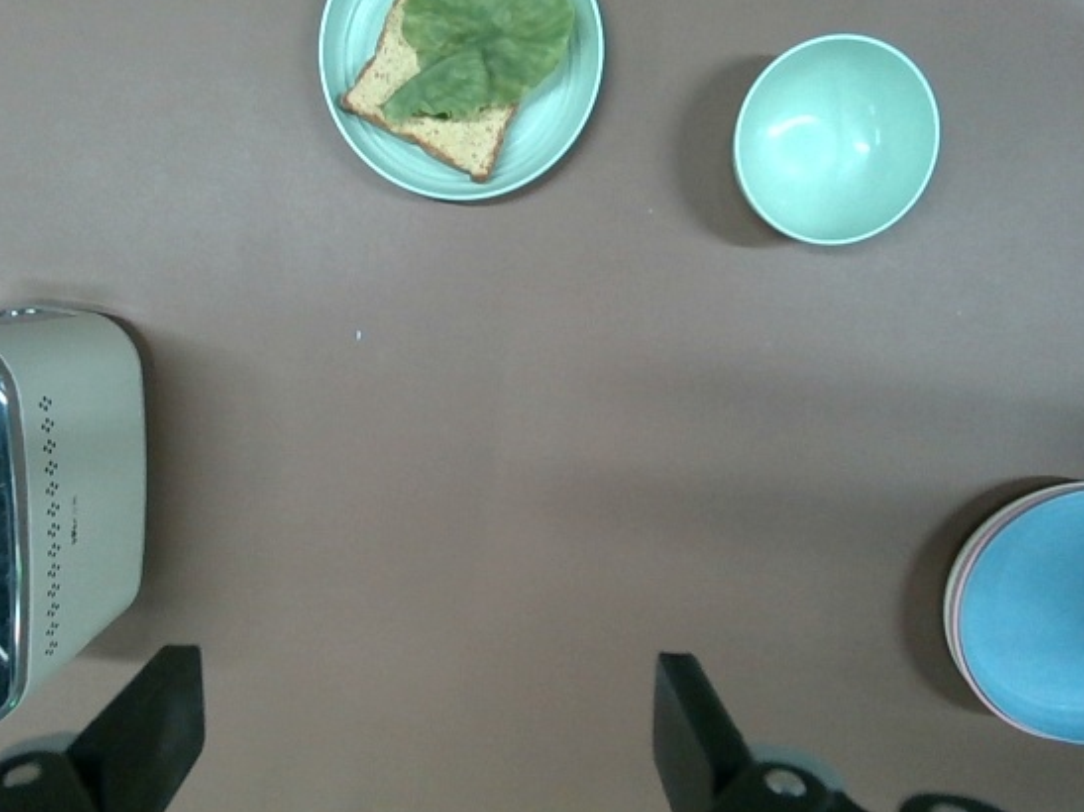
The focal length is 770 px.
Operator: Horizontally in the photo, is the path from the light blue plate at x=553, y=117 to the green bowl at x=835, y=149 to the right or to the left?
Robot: Right.
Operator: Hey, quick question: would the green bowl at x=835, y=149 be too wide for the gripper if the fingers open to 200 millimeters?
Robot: Nope.
